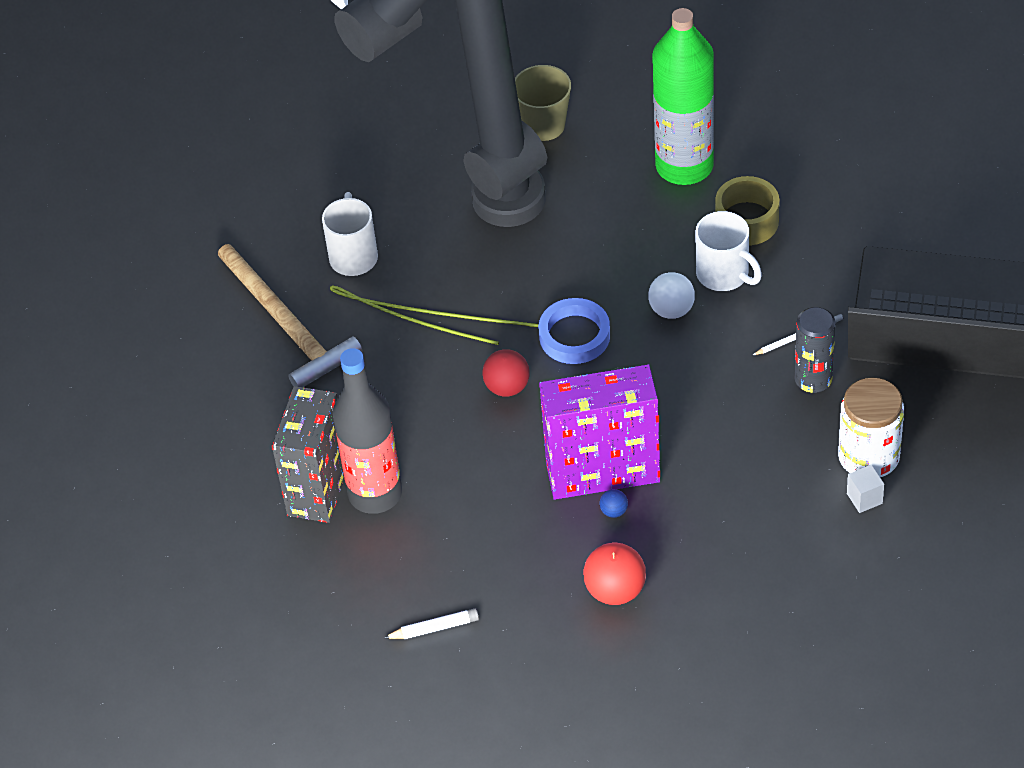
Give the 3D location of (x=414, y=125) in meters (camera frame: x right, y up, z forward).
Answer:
(-0.150, 0.399, 4.161)

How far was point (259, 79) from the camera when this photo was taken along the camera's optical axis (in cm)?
424.1

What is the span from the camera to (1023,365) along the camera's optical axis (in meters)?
3.743

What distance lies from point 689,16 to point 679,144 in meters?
0.227

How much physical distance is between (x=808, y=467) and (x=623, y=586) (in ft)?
1.141

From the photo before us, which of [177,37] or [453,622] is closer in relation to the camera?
[453,622]

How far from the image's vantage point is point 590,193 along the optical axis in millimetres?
4054

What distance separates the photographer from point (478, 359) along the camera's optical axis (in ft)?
12.707

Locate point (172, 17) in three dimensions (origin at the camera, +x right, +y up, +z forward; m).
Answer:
(-0.546, 0.589, 4.337)

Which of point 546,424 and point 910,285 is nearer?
point 546,424

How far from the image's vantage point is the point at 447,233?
13.196 ft

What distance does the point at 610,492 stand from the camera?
3.671 meters

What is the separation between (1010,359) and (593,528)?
0.624 m

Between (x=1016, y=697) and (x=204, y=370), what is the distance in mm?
1243

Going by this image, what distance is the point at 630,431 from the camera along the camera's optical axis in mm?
3619

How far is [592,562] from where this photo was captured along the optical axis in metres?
3.567
